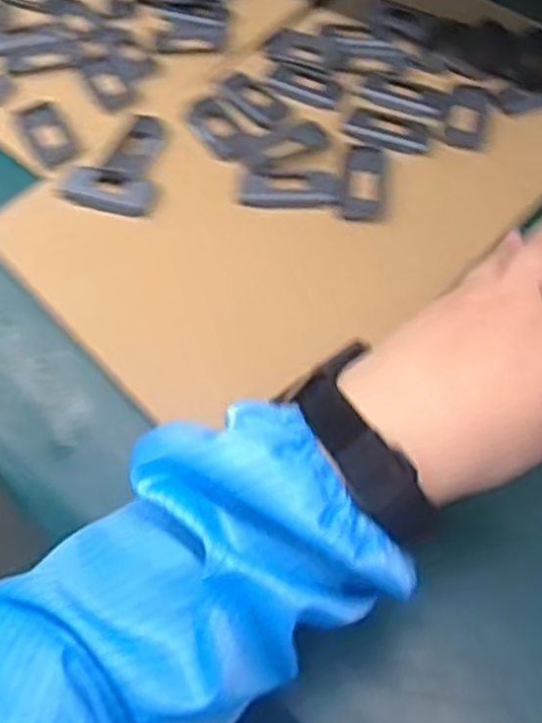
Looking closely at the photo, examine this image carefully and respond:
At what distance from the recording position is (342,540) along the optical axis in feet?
0.97

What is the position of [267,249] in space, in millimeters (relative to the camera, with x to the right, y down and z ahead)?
(-2, -88, 548)

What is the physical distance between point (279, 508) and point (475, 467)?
8.5 centimetres

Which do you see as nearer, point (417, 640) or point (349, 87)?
point (417, 640)

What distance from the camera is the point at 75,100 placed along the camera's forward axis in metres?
0.62

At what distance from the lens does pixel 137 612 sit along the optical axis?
0.32 meters

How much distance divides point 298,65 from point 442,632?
0.46m

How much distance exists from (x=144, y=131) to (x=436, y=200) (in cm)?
24.5

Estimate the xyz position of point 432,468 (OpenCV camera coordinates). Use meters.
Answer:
(0.066, 0.038, 0.317)

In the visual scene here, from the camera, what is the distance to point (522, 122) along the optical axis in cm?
57.8

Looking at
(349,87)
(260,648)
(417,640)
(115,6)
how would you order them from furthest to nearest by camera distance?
(115,6) > (349,87) > (417,640) > (260,648)

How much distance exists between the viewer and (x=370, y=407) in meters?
0.32

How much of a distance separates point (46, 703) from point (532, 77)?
564mm

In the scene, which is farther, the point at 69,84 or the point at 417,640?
the point at 69,84

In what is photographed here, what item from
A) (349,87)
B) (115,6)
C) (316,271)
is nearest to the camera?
(316,271)

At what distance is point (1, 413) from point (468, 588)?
304mm

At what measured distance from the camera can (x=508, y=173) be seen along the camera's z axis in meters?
0.57

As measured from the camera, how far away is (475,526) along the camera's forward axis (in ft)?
1.44

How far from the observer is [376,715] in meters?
0.42

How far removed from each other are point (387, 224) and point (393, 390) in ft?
0.85

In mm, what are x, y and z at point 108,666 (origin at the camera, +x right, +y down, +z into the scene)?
(-60, 107, 316)

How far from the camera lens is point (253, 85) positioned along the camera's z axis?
0.62 meters

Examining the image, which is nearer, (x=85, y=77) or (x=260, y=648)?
(x=260, y=648)
